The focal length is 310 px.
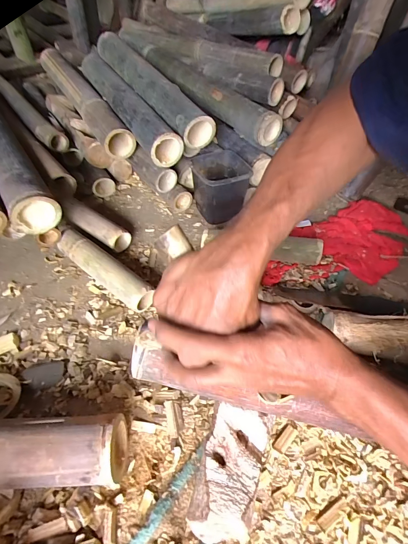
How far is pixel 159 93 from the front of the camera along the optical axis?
69.1 cm

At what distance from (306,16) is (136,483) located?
1.031m

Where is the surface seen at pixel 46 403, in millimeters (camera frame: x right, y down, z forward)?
(-232, 193, 461)

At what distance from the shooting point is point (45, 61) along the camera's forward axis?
3.151ft

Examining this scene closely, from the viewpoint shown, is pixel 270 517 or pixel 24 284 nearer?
pixel 270 517

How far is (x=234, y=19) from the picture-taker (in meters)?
0.874

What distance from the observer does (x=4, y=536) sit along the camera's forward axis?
1.180 ft

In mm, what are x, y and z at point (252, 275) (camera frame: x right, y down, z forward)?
(41, 3, 263)

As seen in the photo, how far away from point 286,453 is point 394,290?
37.9cm

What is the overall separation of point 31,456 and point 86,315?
0.245 m

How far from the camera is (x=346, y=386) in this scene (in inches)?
10.24

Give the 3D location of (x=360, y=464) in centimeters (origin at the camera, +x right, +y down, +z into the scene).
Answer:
(20.9, 25.7, 41.9)

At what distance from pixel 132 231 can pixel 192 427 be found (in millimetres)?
434

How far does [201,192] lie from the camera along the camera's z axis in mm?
737

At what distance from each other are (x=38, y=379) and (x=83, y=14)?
1.424m

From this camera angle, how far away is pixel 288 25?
744mm

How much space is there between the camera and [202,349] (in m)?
0.266

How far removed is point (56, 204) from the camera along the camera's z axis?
1.729 feet

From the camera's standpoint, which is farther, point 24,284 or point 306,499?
point 24,284

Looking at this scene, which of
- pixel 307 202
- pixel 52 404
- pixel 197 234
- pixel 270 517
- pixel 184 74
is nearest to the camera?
pixel 307 202

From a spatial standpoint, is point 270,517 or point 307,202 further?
point 270,517

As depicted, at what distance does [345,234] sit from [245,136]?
33.1cm

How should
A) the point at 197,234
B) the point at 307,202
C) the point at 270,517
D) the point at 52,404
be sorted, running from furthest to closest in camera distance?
the point at 197,234, the point at 52,404, the point at 270,517, the point at 307,202
